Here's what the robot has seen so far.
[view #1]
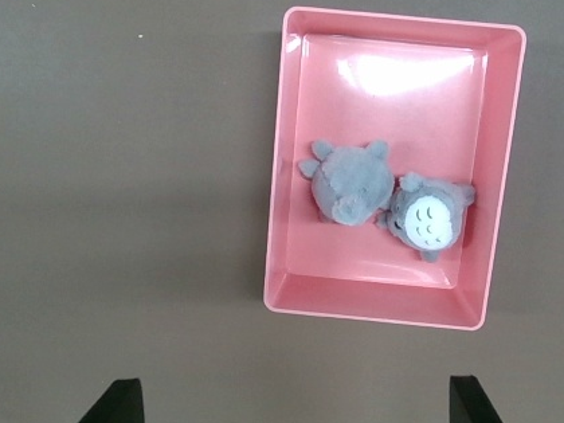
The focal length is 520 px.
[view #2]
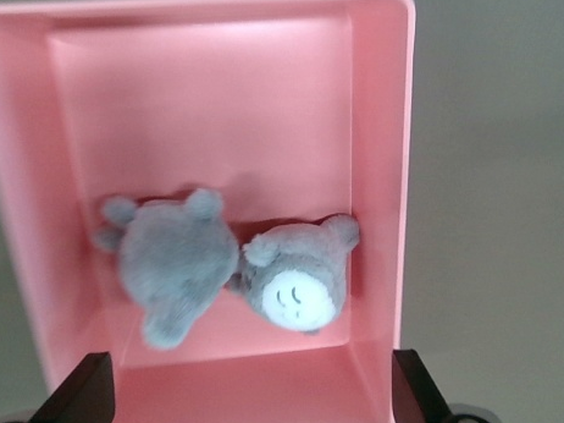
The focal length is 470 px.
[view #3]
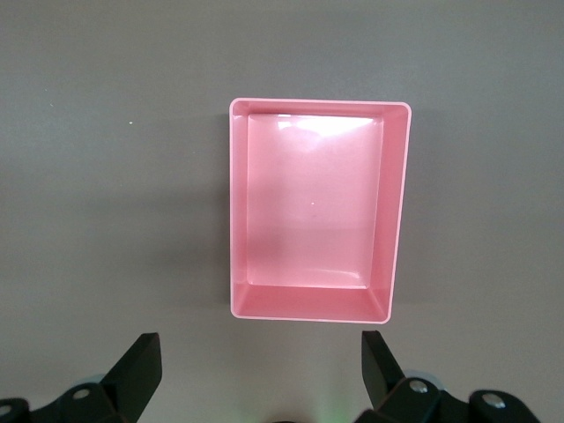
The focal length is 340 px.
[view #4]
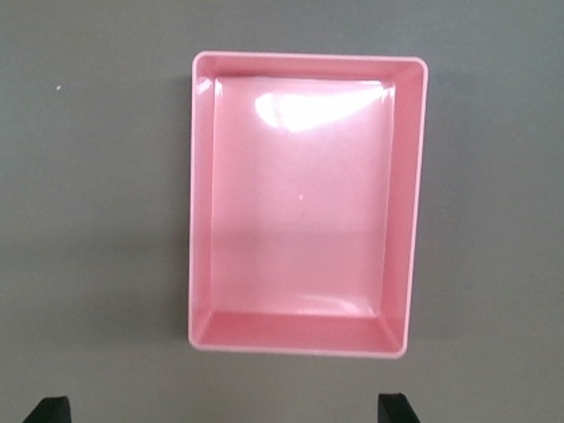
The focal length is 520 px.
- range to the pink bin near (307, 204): 649 millimeters.
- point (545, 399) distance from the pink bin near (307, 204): 404 millimeters.
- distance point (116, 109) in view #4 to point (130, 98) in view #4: 23 millimeters.
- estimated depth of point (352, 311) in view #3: 540 millimeters.
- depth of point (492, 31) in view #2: 345 millimeters.
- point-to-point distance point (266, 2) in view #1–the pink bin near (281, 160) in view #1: 189 millimeters.
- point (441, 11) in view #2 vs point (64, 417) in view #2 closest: Point (64, 417) in view #2.
